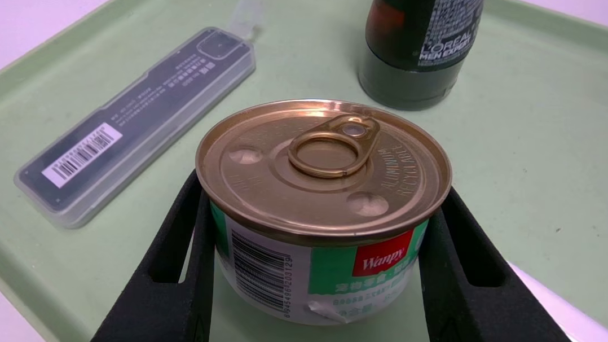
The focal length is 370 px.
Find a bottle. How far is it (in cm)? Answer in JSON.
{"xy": [423, 21], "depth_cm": 13.6}
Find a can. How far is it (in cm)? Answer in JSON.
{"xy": [325, 173], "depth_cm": 9.7}
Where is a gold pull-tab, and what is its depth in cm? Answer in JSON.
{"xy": [350, 129], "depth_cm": 11.2}
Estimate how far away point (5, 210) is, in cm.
16.2
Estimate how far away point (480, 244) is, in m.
0.09
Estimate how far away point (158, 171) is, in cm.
16.9
